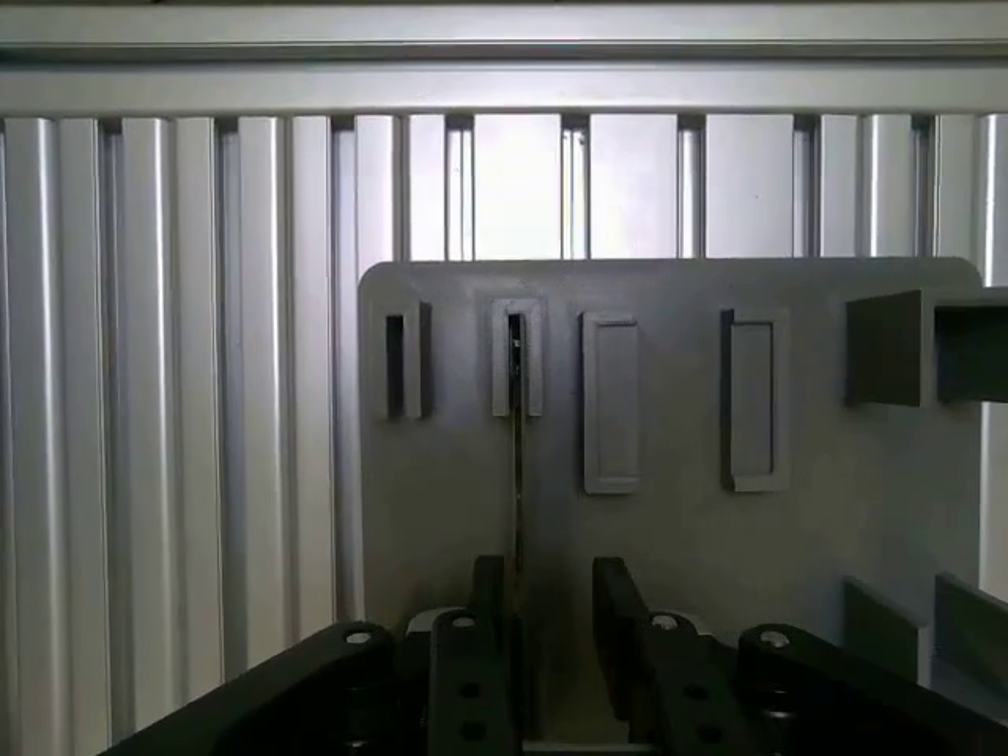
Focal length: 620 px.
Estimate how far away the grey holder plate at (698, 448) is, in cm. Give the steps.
Real span: about 20.7 cm
Opposite edges: (364, 501), (978, 495)
Span in pixels = sqrt((978 - 364)^2 + (501 - 495)^2) = 614 px
Depth = focal length * real span / span in pixels = 620 * 20.7 / 614 = 20.9 cm
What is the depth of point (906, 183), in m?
0.212
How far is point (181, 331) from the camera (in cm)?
21.4
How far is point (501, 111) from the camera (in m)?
0.212
